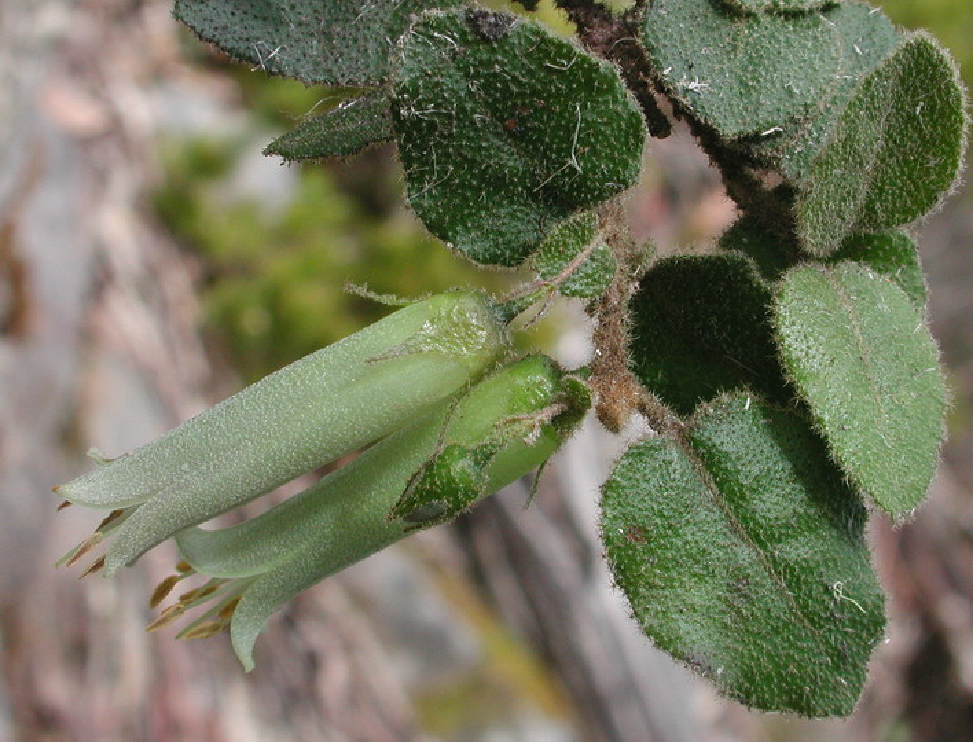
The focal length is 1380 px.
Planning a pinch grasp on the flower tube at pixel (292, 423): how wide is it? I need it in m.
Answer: 0.007
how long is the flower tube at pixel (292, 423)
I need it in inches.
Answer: 1.2
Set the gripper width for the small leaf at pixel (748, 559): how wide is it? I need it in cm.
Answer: 1.6
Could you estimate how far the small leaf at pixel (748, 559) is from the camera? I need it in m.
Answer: 0.087
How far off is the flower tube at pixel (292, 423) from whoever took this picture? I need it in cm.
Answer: 8.8
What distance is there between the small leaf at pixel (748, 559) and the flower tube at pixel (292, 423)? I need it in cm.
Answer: 3.0
